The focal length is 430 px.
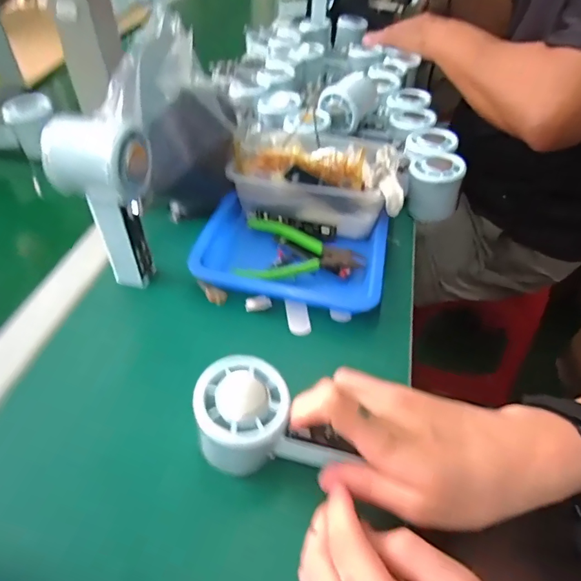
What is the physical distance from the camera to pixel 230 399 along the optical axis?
26.1cm

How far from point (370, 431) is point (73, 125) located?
297 mm

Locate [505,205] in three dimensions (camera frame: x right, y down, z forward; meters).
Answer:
(0.357, -0.141, 0.719)

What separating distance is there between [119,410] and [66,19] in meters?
0.326

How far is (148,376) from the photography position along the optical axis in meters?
0.372

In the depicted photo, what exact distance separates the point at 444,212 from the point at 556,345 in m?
1.023

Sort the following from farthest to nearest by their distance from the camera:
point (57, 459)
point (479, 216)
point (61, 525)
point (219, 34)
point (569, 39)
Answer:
point (219, 34), point (479, 216), point (569, 39), point (57, 459), point (61, 525)

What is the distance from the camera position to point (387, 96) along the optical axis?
604 millimetres

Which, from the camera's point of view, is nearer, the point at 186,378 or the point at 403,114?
the point at 186,378

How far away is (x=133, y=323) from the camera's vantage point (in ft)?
1.266

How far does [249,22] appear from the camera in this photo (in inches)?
77.81

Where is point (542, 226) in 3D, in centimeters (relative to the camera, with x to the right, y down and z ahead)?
(42.2, -10.7, 72.6)

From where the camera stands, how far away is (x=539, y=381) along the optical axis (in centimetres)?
131.2

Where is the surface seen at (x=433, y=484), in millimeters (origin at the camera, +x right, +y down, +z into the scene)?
(77, 104, 233)

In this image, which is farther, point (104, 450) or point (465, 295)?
point (465, 295)

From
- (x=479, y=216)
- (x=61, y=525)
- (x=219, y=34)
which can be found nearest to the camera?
(x=61, y=525)

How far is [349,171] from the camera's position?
1.357ft

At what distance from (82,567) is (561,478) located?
291 mm

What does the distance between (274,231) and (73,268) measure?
190mm

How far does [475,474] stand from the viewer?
235 mm

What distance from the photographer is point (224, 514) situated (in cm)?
30.7

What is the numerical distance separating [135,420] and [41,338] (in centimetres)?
10.3

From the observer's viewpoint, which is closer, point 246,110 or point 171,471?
point 171,471
